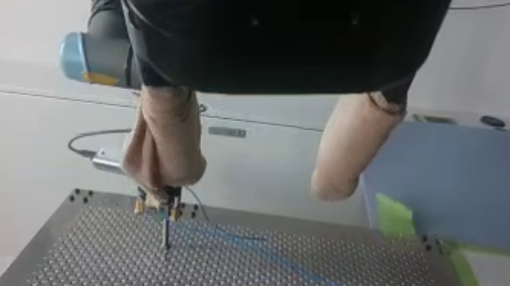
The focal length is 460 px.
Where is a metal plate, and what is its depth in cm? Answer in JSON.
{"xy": [94, 260], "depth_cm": 85.6}
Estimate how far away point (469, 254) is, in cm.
97.4
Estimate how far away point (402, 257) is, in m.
0.94
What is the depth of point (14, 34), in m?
1.60
